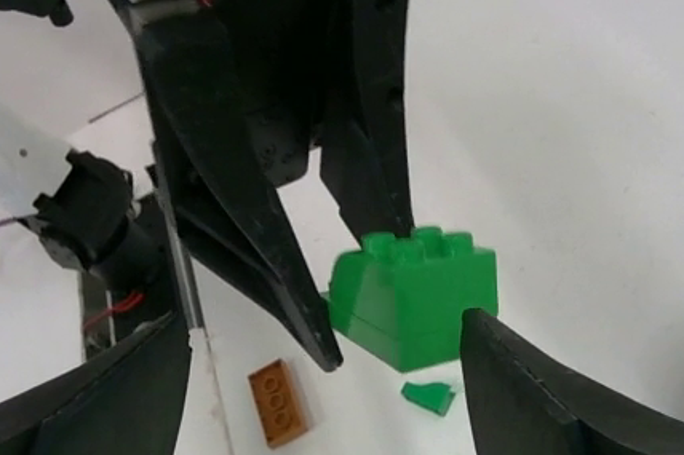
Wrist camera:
In OpenGL-style texture coordinates with v = 0 at the bottom of the image, which has the smaller v, the green lego seen at 401,294 or the orange brick seen at 282,414? -> the orange brick
If the orange brick seen at 282,414 started tipping sideways toward the green lego seen at 401,294, which side of the orange brick seen at 282,414, left or right as the camera sees it, would need a brace? -> right
Would a stick that only spans the distance from the camera to the green lego seen at 401,294 be long enough to touch the orange brick seen at 282,414 from the camera? -> no
Assuming they are the same real size, which would fill more of this camera's frame, the green lego seen at 401,294 or the orange brick seen at 282,414? -> the green lego
